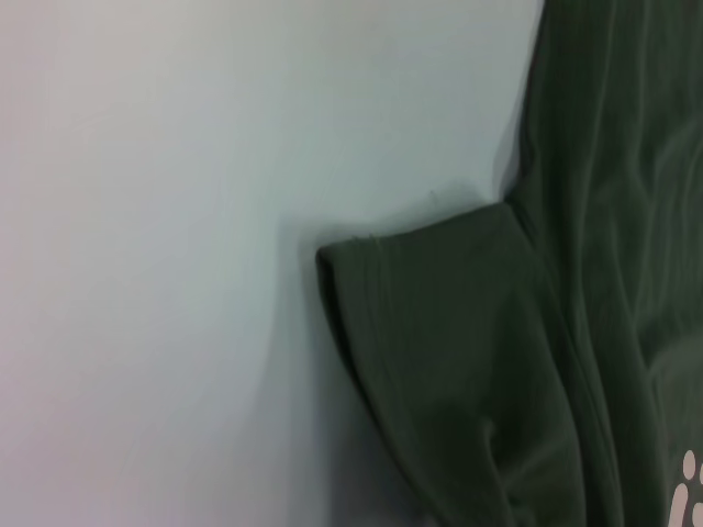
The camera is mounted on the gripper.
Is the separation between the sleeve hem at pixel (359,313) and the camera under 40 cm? Yep.
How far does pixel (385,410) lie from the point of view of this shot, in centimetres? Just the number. 19.2
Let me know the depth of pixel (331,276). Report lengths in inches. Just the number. 7.2
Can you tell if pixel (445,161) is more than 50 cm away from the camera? Nope.
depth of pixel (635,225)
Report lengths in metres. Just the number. 0.279
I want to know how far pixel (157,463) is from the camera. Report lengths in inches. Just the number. 6.0
